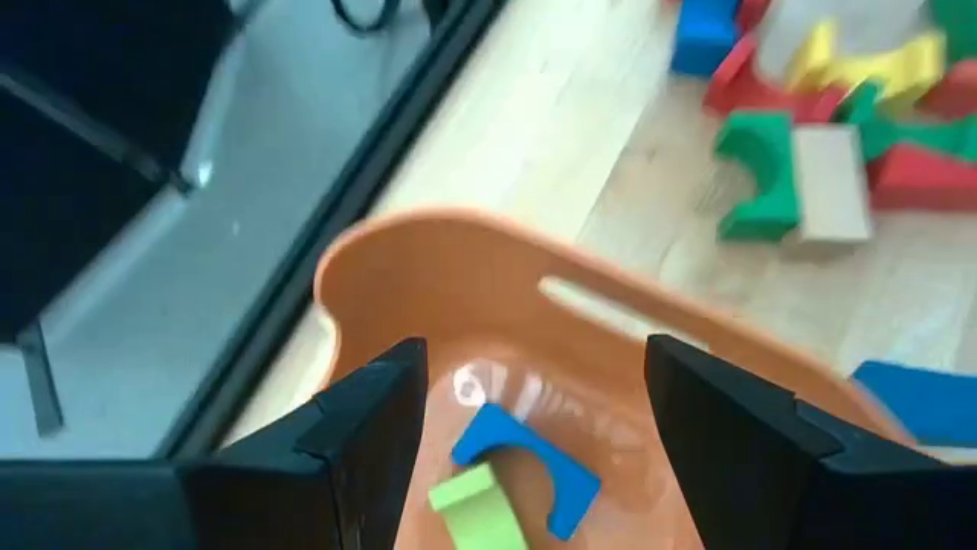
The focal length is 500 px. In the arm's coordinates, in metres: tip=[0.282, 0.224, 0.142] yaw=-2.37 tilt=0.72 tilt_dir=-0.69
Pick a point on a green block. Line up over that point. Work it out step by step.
Green block: pixel (754, 135)
Spot straight below the gripper: (541, 421)
Offset right in the image ≈ 0.113 m
Offset up in the image ≈ 0.138 m
Image right, in the arm's axes = (cos(yaw), sin(yaw)) = (cos(-2.37), sin(-2.37)) = (-0.717, -0.697)
Image up, in the arm's axes = (-sin(yaw), cos(yaw)) = (0.697, -0.717)
Move = offset right × image right + offset up × image up = 0.113 × (-0.717, -0.697) + 0.138 × (0.697, -0.717) = (0.015, -0.178) m
Goal = tip + move = (0.282, 0.224) + (0.015, -0.178) = (0.297, 0.046) m
Length of the move = √(0.015² + (-0.178)²) = 0.179 m
Lined up before moving (within 0.02 m)? 0.179 ≥ 0.02, so no
